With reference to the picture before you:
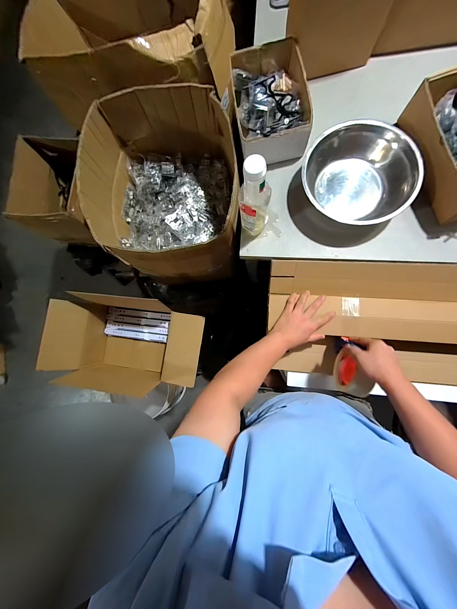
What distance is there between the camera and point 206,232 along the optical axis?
31.03 inches

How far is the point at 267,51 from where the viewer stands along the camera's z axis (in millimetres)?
568

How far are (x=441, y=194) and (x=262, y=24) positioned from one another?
74.2cm

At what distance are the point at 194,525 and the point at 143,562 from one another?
41 millimetres

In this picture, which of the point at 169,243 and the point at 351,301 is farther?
the point at 169,243

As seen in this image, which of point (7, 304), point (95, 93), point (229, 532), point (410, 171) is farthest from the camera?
point (7, 304)

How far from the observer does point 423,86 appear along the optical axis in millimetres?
483

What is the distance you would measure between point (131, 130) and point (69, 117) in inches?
9.97

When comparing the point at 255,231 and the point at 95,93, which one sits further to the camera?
the point at 95,93

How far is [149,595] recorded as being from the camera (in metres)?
0.145

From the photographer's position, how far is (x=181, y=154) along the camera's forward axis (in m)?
0.833

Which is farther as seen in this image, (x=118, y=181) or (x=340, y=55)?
(x=118, y=181)

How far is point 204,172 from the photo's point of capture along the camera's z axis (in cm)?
86.1

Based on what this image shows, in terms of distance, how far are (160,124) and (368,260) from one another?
76.6 cm

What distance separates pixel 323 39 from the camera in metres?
0.558

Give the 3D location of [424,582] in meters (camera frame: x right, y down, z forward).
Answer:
(0.137, 0.195, 0.154)

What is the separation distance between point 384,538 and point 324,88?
3.122ft

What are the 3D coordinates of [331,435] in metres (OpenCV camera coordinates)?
(0.132, 0.167, 0.280)

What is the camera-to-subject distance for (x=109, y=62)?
0.582 metres

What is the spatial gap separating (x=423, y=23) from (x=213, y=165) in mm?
694

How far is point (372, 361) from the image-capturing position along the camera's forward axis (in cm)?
41.6

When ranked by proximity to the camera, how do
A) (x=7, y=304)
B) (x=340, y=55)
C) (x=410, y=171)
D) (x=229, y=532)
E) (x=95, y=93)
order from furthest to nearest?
(x=7, y=304)
(x=95, y=93)
(x=340, y=55)
(x=410, y=171)
(x=229, y=532)

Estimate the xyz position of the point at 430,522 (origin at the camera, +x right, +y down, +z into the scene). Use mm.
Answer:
(167, 181, 182)
